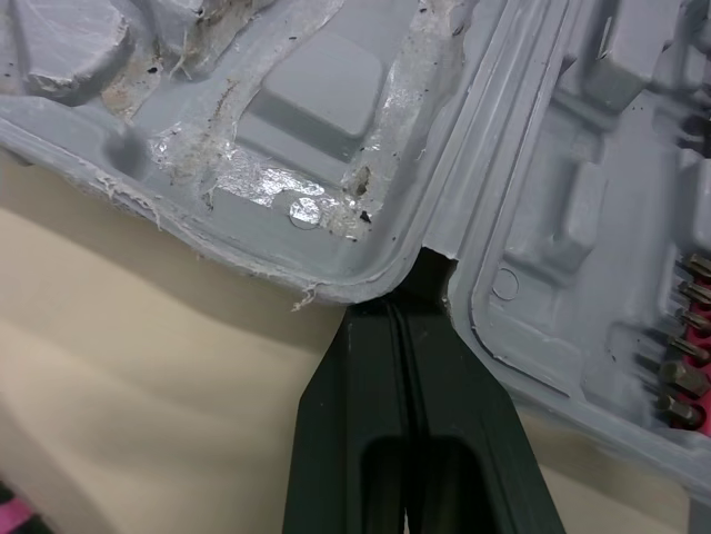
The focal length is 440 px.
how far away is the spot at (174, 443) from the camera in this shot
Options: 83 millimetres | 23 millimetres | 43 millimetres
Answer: 83 millimetres
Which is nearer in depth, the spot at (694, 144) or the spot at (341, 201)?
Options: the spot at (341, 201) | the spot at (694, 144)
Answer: the spot at (341, 201)
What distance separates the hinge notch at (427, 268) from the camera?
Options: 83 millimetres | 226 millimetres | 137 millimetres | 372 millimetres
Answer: 83 millimetres
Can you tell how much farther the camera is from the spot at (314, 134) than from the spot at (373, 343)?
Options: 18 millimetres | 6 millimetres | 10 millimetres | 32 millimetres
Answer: 32 millimetres
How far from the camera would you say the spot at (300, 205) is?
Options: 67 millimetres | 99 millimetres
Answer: 99 millimetres
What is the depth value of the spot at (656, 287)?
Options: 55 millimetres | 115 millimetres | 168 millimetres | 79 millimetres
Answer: 115 millimetres
